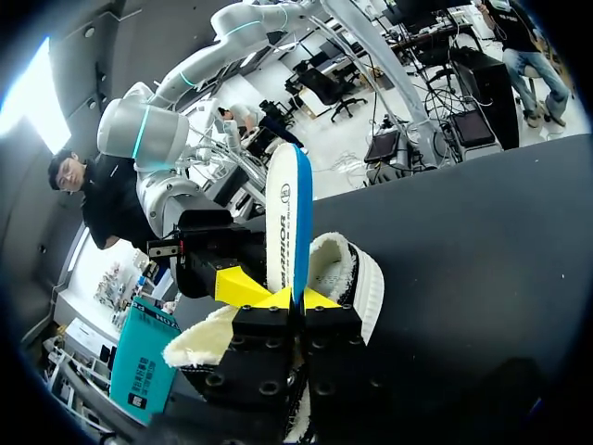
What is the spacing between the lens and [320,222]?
0.28 metres

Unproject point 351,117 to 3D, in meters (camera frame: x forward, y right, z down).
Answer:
(2.564, 0.792, -1.496)

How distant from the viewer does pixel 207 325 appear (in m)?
0.10

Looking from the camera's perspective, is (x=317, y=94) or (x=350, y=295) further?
(x=317, y=94)

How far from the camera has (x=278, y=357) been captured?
61mm

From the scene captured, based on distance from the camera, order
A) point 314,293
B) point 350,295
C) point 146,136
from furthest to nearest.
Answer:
point 146,136
point 350,295
point 314,293

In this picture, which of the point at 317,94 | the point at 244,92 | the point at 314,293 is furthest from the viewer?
the point at 244,92

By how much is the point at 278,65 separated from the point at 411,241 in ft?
21.81

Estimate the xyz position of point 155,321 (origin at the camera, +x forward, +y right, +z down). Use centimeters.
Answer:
(32.8, -34.3, 24.8)

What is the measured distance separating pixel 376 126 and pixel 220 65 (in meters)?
1.04

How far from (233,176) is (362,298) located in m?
1.31

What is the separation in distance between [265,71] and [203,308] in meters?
6.42

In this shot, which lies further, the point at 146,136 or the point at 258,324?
the point at 146,136

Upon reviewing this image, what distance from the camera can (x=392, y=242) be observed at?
0.18m

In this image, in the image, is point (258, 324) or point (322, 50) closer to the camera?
point (258, 324)

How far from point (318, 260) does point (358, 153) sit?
1899 mm

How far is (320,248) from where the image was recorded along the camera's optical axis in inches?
6.63

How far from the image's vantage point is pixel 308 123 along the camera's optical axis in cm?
393.2

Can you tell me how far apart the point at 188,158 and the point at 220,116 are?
45.1 centimetres

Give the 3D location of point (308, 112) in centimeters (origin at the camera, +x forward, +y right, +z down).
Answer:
(396.4, 22.1, -237.3)

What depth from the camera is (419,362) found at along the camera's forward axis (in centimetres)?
9.1

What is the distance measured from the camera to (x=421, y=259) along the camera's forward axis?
14.3cm

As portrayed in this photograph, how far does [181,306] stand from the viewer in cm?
48.0
